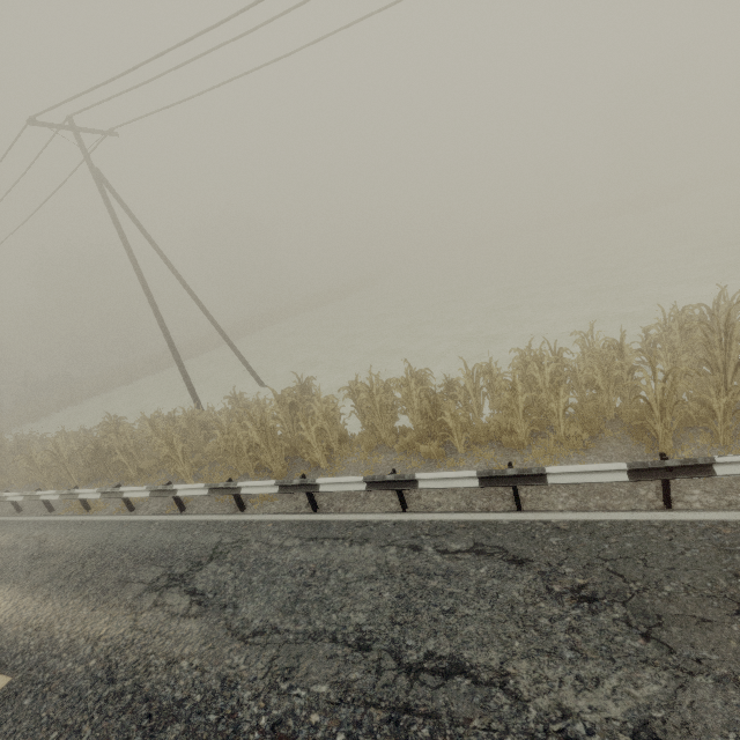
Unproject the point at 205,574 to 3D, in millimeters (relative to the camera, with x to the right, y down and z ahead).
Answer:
(-2957, 3663, 6641)

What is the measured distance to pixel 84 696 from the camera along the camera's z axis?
197 inches

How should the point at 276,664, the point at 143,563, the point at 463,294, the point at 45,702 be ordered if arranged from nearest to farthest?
the point at 276,664
the point at 45,702
the point at 143,563
the point at 463,294

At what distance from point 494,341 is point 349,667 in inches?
575

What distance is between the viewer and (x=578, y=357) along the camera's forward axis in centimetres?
905

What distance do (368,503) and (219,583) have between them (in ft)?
9.68

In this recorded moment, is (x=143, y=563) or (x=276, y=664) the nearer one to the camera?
(x=276, y=664)

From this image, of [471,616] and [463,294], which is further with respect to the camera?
[463,294]

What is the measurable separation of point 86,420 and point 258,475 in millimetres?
26641

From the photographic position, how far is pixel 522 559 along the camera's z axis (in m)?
5.07

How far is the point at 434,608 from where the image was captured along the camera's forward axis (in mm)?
4734

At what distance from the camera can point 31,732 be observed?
4.74 m

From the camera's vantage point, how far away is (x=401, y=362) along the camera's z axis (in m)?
18.0

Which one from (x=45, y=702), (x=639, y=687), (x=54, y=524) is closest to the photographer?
(x=639, y=687)

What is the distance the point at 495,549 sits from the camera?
535 cm

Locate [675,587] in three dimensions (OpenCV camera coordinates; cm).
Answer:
(343, 244, 414)

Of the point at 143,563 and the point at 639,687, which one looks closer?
the point at 639,687

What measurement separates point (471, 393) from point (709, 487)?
17.0ft

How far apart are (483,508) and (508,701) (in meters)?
3.00
